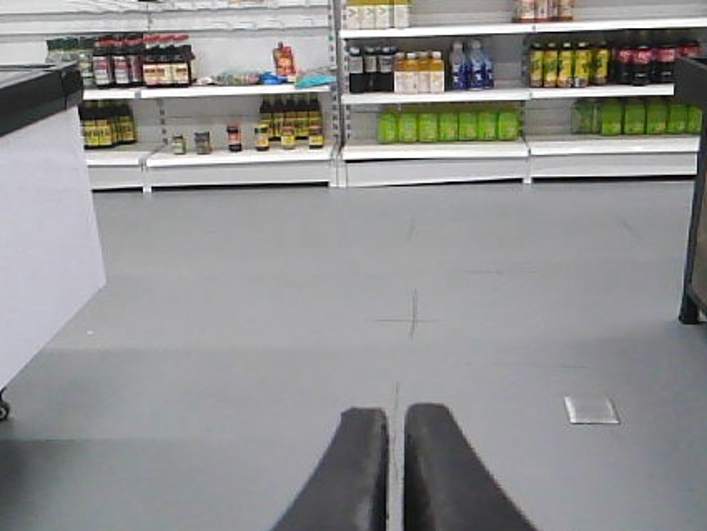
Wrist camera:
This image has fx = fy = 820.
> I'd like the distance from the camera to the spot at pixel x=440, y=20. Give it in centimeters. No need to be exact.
397 centimeters.
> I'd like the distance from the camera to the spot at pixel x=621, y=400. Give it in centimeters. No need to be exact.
198 centimeters.
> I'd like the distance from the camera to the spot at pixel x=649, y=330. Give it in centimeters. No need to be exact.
233 centimeters.
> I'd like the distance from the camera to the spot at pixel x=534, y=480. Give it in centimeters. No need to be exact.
170 centimeters.
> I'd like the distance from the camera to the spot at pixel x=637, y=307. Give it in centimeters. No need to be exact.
249 centimeters.
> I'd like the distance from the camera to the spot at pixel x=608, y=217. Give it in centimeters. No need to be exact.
332 centimeters.
